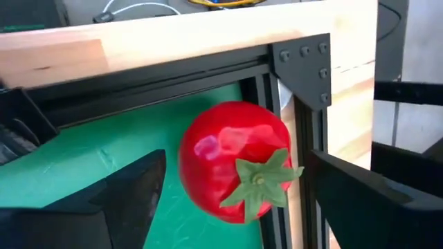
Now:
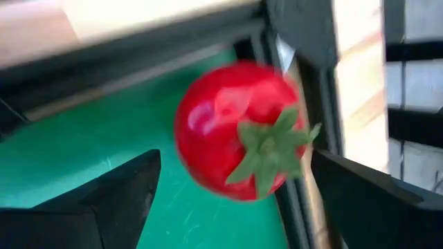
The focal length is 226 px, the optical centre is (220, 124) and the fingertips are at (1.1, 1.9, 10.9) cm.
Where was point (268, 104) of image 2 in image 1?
[263, 144]
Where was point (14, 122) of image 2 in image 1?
[49, 134]
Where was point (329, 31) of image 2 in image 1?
[325, 80]
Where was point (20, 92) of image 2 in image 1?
[54, 109]
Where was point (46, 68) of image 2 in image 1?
[78, 89]
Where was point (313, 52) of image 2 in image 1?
[307, 96]
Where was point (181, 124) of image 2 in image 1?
[187, 148]
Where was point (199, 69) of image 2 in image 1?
[206, 97]
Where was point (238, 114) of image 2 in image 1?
[237, 149]
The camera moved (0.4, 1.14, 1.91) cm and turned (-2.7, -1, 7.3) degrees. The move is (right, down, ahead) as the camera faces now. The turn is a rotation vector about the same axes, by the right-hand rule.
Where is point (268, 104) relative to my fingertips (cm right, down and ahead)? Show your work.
Same point in image 1: (263, 144)
Lens distortion: small
With the camera's turn undone = (263, 144) rotated by (2.7, 1, -7.3) degrees = (269, 128)
Shift in y = 128 - 104 = 24 px
Pixels from centre = 128 - 124 = 4 px
Depth = (focal length · move down - pixels from centre · move ahead) / shift = (226 · 1.14 - 4 · 1.91) / 24 = (257.64 - 7.64) / 24 = 250 / 24 = 10.4 cm
Right of the camera = (x - centre x) · depth / focal length = (268 - 220) · 10.4 / 226 = 2.2 cm
Down from the camera = (y - centre y) · depth / focal length = (104 - 124) · 10.4 / 226 = -0.9 cm
From the fingertips = (right, down, depth) - fingertips = (2.2, -0.9, 10.4) - (1.1, 1.9, 10.9) = (1.1, -2.8, -0.5) cm
Would the fingertips close on that exact spot? no
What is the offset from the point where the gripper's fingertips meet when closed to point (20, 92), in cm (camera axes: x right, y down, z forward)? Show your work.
Same point in image 1: (54, 109)
Lens distortion: small
With the camera's turn undone = (54, 109) rotated by (2.7, 1, -7.3) degrees = (58, 119)
Shift in x = 58 - 20 = 38 px
Pixels from centre = 58 - 220 = -162 px
Depth = (focal length · move right - pixels from centre · move ahead) / shift = (226 · 0.4 - (-162) · 1.91) / 38 = (90.4 - (-309.42)) / 38 = 399.82 / 38 = 10.5 cm
Right of the camera = (x - centre x) · depth / focal length = (20 - 220) · 10.5 / 226 = -9.3 cm
Down from the camera = (y - centre y) · depth / focal length = (92 - 124) · 10.5 / 226 = -1.5 cm
From the fingertips = (right, down, depth) - fingertips = (-9.3, -1.5, 10.5) - (1.1, 1.9, 10.9) = (-10.4, -3.4, -0.4) cm
Would the fingertips close on that exact spot? no
